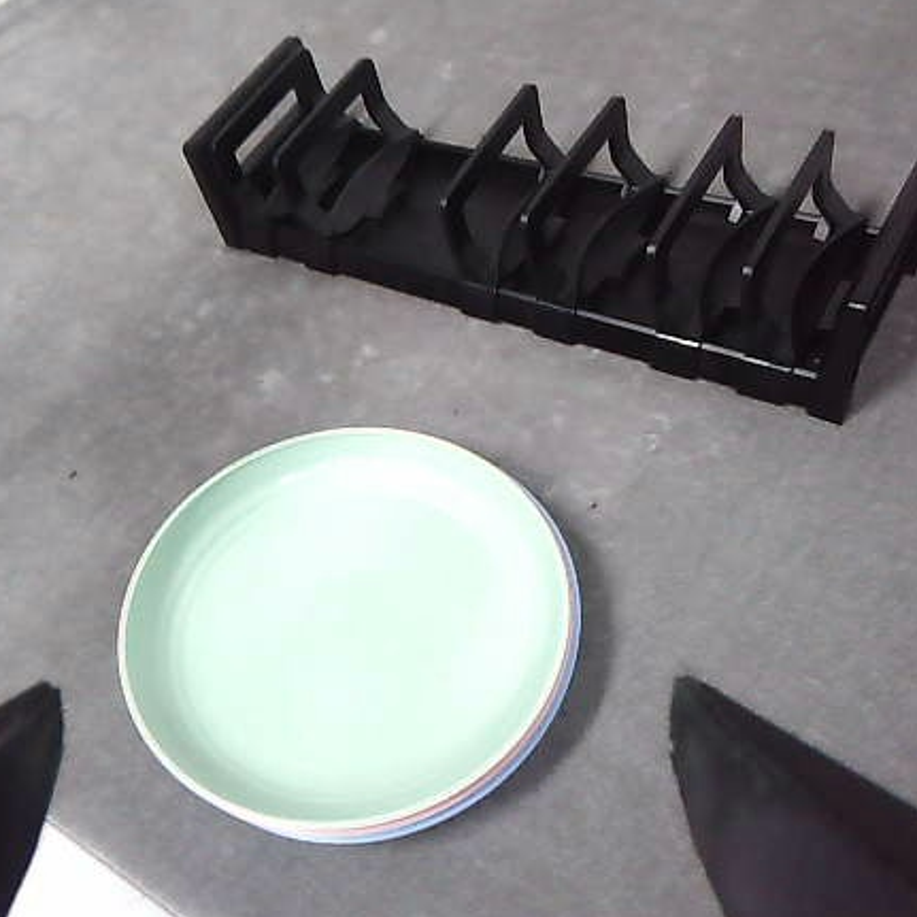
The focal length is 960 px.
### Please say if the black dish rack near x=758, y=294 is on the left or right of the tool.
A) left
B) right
B

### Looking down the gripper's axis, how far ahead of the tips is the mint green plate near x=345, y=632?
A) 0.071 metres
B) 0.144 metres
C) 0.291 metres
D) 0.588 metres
C

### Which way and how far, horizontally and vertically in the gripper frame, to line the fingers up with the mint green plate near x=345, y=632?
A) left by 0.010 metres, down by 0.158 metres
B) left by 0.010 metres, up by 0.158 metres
A

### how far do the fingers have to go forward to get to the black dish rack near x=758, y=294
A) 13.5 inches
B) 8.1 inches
A

